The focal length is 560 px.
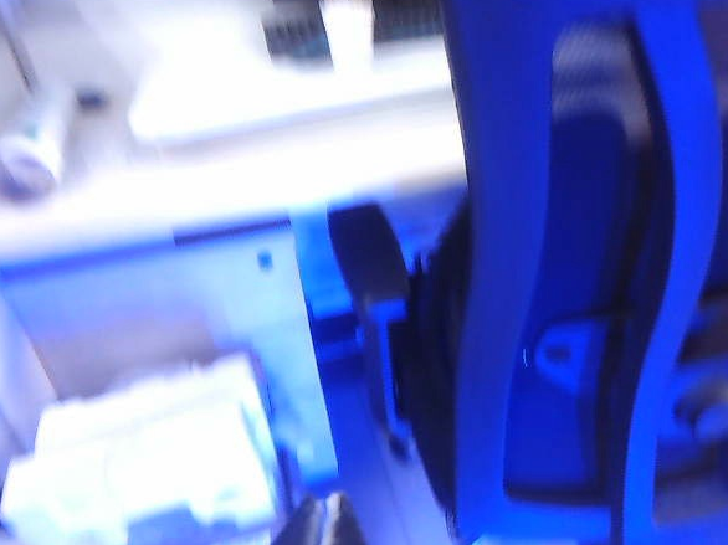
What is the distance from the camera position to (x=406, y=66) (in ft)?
2.890

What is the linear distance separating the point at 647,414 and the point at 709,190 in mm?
212

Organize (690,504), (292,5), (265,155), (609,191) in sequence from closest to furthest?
(609,191), (690,504), (265,155), (292,5)

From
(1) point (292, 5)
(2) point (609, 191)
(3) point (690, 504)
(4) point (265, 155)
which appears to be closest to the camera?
(2) point (609, 191)

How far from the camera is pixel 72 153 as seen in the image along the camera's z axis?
0.823 meters

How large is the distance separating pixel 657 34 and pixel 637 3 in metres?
0.020

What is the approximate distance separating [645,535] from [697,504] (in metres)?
0.061

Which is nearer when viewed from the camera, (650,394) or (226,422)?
(650,394)

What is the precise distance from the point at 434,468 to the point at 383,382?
112 millimetres

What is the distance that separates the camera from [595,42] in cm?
28.4

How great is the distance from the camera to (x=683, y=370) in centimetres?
47.8

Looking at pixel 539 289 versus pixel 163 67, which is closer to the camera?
pixel 539 289

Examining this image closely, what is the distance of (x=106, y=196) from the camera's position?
0.694 m

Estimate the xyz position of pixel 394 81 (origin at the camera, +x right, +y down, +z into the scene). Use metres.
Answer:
(0.045, -0.279, 0.827)

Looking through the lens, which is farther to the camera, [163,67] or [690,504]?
[163,67]

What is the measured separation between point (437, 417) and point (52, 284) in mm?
586

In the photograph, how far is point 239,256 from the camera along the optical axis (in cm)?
90.4

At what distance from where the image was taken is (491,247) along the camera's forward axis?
1.219 ft

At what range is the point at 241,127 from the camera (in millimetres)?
792

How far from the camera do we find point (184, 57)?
43.61 inches

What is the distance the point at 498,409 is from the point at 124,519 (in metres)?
0.472

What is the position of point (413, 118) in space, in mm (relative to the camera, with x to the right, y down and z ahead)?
(71, -224, 821)

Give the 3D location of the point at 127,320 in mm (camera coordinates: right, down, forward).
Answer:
(-368, 76, 894)
